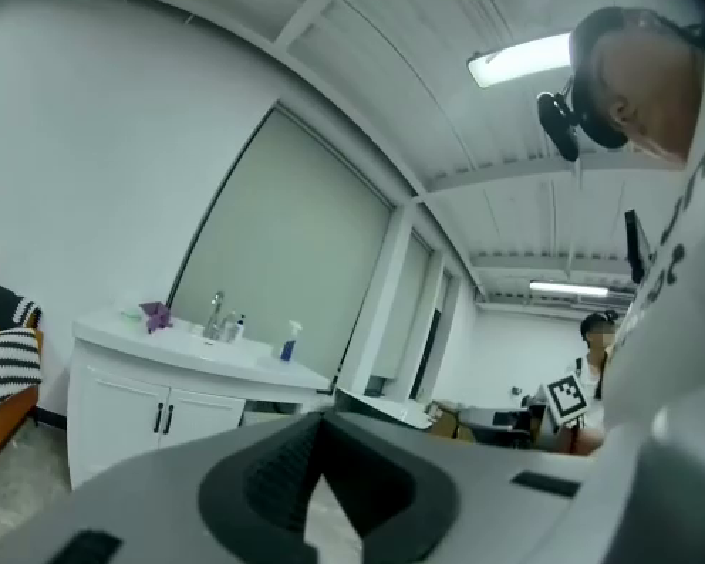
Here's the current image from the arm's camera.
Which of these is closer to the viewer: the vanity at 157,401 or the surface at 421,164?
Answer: the vanity at 157,401
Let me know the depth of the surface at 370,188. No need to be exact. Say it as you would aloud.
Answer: two hundred thirteen centimetres
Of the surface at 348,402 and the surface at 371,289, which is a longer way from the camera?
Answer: the surface at 371,289
